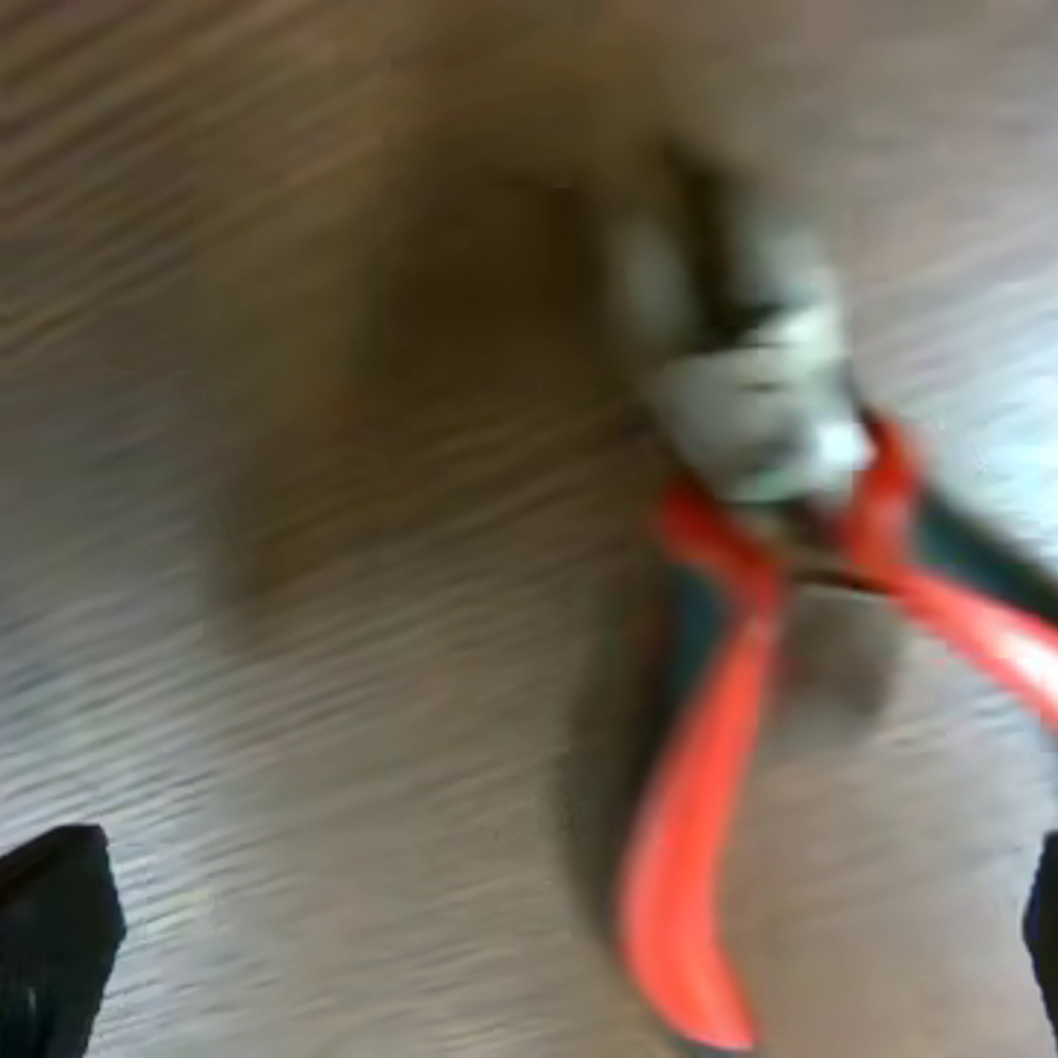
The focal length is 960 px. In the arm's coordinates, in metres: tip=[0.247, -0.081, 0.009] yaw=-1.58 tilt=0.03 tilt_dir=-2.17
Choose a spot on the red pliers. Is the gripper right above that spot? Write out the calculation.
Red pliers: at (906, 548)
Where the gripper would land: (557, 744)
Error right in the image ≈ 0.033 m
Error up in the image ≈ 0.031 m
Image right, in the arm's axes = (cos(yaw), sin(yaw)) = (cos(-1.58), sin(-1.58)) = (-0.009, -1.000)
Image up, in the arm's axes = (-sin(yaw), cos(yaw)) = (1.000, -0.009)
Move = error right × image right + error up × image up = 0.033 × (-0.009, -1.000) + 0.031 × (1.000, -0.009) = (0.031, -0.033) m
New position = tip + move = (0.247, -0.081) + (0.031, -0.033) = (0.278, -0.114) m
Length of the move = √(0.031² + (-0.033)²) = 0.045 m
Lined up (within 0.02 m)? 0.045 ≥ 0.02, so no
